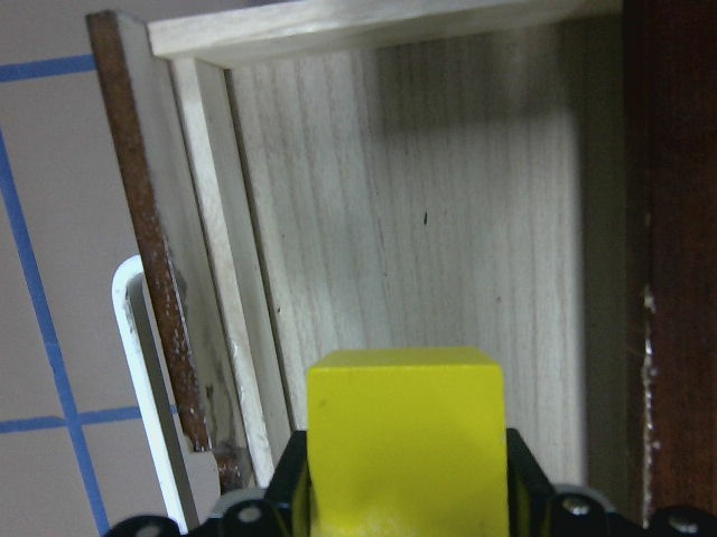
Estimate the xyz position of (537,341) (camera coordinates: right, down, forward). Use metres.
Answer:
(0.079, 0.035, 0.246)

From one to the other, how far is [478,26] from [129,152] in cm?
13.0

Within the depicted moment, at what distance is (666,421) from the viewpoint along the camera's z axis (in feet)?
0.55

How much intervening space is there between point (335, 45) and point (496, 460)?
151 millimetres

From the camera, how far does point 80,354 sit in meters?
0.39

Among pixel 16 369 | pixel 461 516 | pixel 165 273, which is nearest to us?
pixel 461 516

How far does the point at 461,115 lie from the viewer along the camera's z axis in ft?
0.72

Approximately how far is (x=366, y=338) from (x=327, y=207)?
2.52 inches

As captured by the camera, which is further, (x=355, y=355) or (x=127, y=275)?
(x=127, y=275)

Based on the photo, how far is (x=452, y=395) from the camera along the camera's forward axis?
13.3 centimetres

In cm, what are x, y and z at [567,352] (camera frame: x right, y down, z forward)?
(9.4, 4.0, 24.7)

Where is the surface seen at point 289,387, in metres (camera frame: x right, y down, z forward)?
(-0.037, 0.057, 0.251)

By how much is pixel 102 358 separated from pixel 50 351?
1.47 inches

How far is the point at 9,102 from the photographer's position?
33.7cm

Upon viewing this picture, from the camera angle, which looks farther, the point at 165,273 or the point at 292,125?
the point at 292,125

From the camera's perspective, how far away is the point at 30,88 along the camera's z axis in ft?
1.10

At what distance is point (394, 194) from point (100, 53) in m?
0.12

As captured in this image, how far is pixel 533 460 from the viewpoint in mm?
134

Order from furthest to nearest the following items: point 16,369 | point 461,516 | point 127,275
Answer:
1. point 16,369
2. point 127,275
3. point 461,516

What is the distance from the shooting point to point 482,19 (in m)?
0.18

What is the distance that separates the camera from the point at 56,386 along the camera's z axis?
0.40 metres

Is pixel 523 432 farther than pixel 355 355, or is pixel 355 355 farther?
pixel 523 432

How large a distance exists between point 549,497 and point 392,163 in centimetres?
14.7
